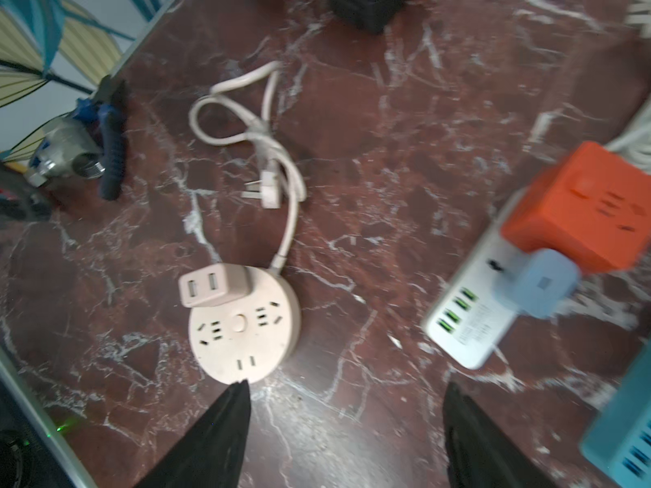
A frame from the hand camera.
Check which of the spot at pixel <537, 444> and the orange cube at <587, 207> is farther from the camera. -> the spot at pixel <537, 444>
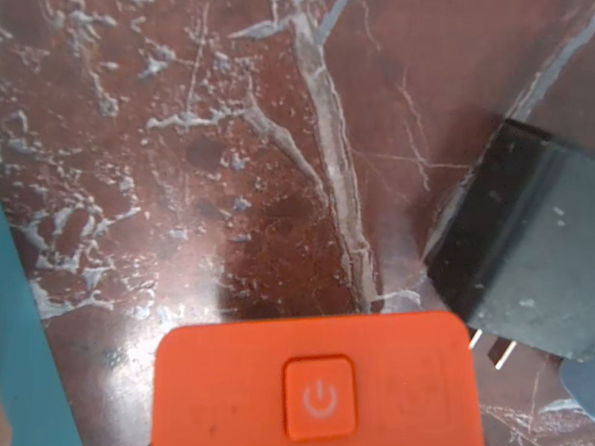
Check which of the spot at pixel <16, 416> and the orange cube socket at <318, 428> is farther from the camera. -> the spot at pixel <16, 416>
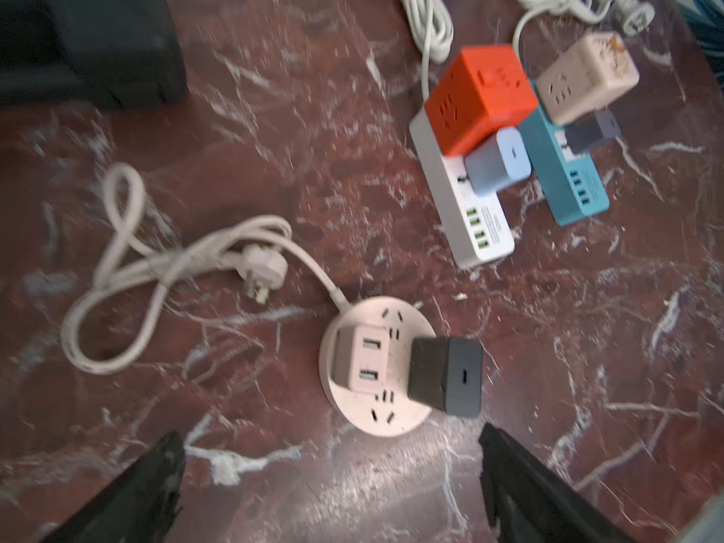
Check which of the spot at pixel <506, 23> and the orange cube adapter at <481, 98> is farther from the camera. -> the spot at pixel <506, 23>
